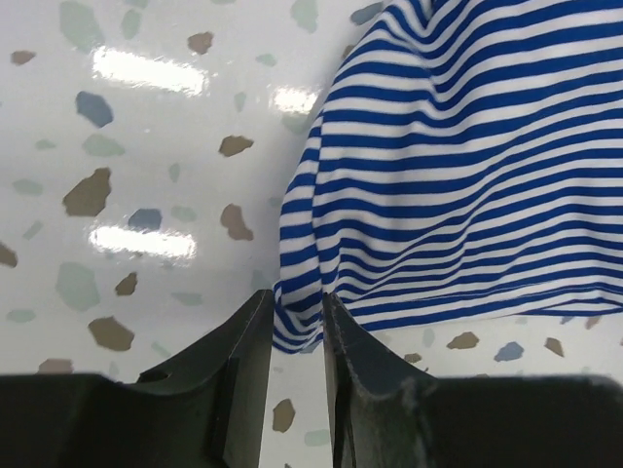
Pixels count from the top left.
The distance between the lens and pixel column 352, row 57 is six inches.
Pixel column 471, row 192 lies at roughly six inches from the camera.
The picture puts pixel column 86, row 153 at a depth of six inches.
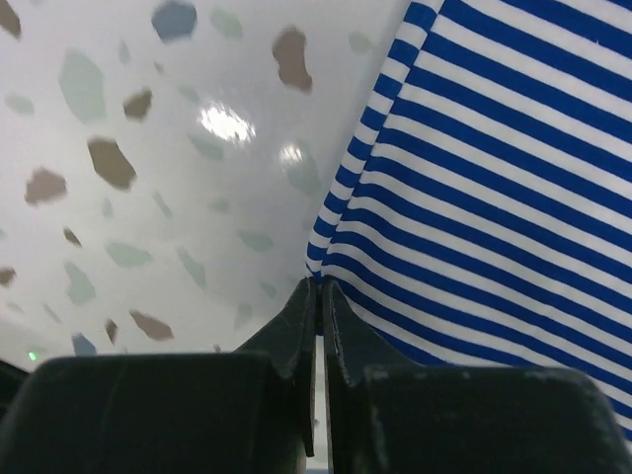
The distance between the lens and pixel column 428, row 48 is five inches.
Pixel column 320, row 25 lies at roughly five inches from the camera.
The picture puts pixel column 608, row 215 at a depth of five inches.
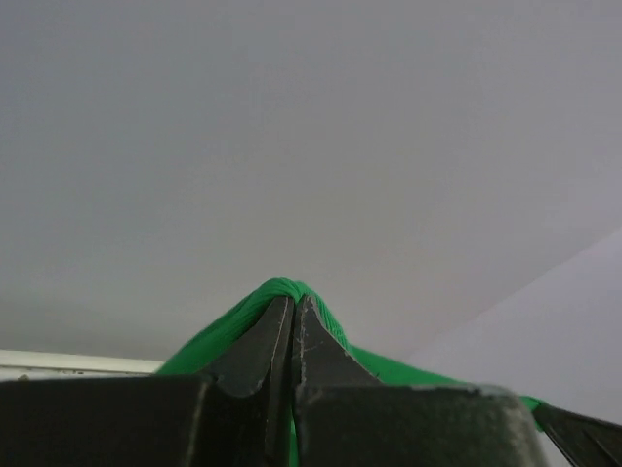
The distance between the lens and pixel column 602, row 418 is twenty-six inches.
Pixel column 408, row 287 lies at roughly twenty-six inches from the camera.
The picture puts pixel column 282, row 171 at a depth of fifteen inches.
